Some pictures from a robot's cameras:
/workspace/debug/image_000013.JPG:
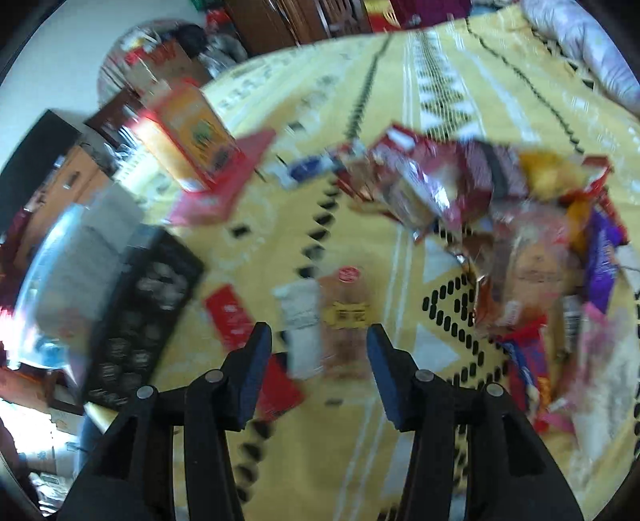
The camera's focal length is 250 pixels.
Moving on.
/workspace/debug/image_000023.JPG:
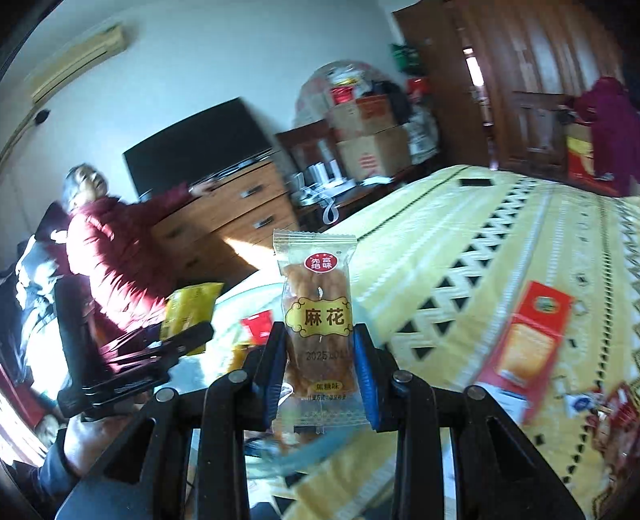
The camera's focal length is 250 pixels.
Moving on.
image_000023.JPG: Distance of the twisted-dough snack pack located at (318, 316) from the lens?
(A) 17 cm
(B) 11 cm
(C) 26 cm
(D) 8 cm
B
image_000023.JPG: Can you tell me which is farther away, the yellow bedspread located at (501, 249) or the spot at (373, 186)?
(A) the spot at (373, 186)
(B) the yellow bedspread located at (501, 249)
A
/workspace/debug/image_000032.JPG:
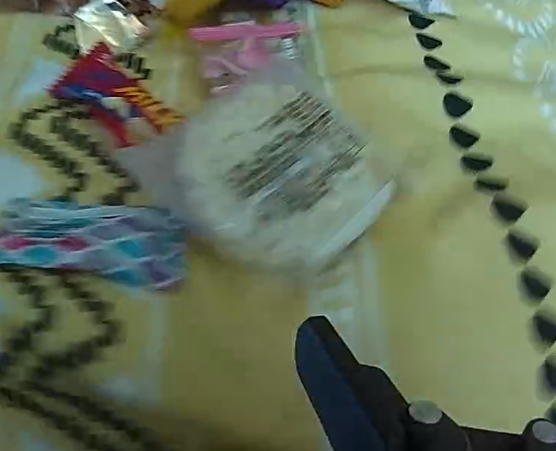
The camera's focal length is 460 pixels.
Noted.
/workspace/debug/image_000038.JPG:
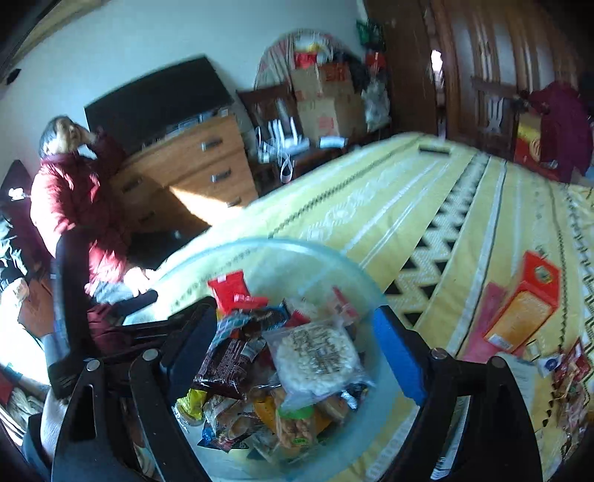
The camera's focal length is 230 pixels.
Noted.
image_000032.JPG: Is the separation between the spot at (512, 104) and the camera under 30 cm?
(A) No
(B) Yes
B
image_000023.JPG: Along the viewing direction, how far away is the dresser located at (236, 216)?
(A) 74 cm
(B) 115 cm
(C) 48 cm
B
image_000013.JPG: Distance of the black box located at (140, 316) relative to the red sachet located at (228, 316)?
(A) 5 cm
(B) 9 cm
B
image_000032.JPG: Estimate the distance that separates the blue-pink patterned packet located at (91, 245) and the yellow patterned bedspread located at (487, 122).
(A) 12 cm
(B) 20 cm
B
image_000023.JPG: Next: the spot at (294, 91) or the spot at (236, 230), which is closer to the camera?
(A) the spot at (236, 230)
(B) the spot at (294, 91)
A
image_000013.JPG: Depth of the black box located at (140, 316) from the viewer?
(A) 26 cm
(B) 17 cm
B
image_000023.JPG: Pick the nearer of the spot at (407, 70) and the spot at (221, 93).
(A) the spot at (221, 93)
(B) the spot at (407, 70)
A
